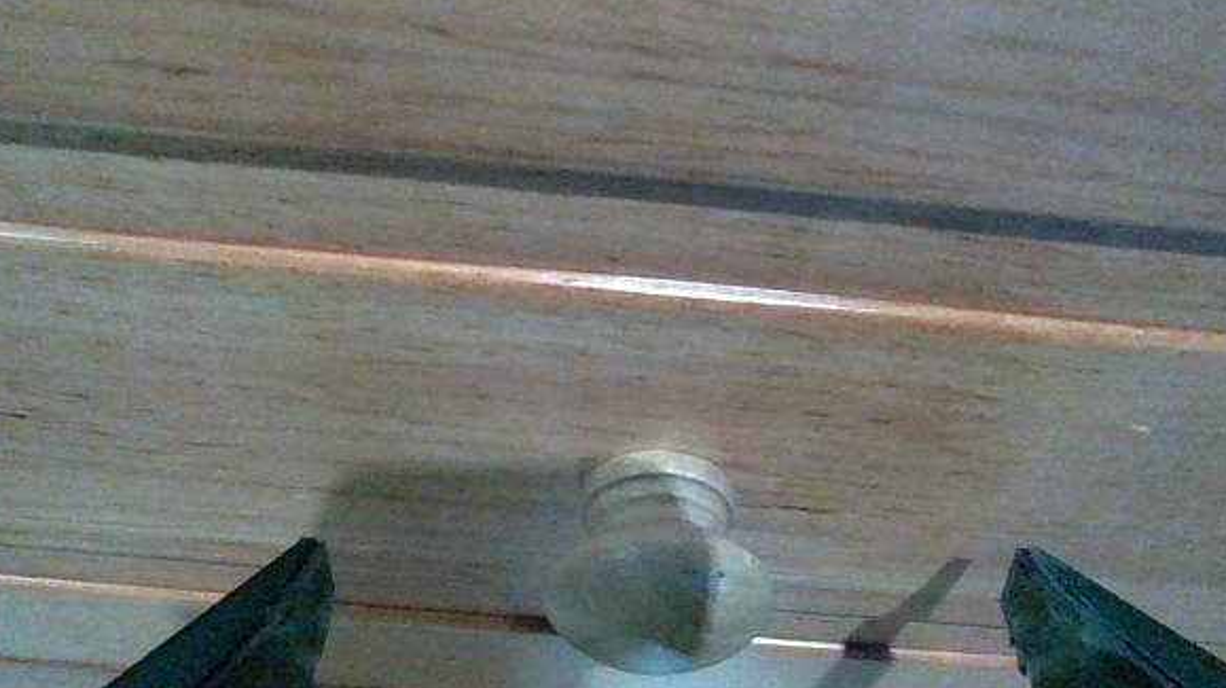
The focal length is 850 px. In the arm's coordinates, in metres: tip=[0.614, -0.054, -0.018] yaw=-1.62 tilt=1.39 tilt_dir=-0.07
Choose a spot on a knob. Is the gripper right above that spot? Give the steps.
Knob: pixel (659, 581)
Going straight down, the gripper lands at: (664, 577)
Offset right in the picture ≈ -0.003 m
Offset up in the picture ≈ -0.009 m
Picture right, in the arm's axes = (cos(yaw), sin(yaw)) = (cos(-1.62), sin(-1.62)) = (-0.049, -0.999)
Picture up, in the arm's axes = (-sin(yaw), cos(yaw)) = (0.999, -0.049)
Move = offset right × picture right + offset up × picture up = -0.003 × (-0.049, -0.999) + (-0.009) × (0.999, -0.049) = (-0.009, 0.003) m
Goal = tip + move = (0.614, -0.054) + (-0.009, 0.003) = (0.605, -0.051) m
Distance to move = √((-0.009)² + 0.003²) = 0.009 m
Lined up (within 0.02 m)? 0.009 < 0.02, so yes
